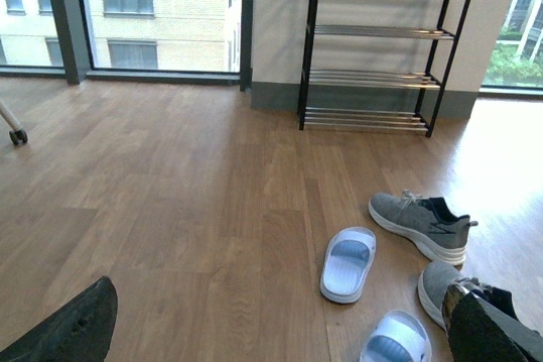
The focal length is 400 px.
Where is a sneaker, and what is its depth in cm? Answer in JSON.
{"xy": [425, 221], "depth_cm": 89.5}
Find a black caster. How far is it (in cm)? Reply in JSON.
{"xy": [17, 136], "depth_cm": 135.9}
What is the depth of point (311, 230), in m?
0.950
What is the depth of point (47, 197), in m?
1.063
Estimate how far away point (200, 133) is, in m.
1.452
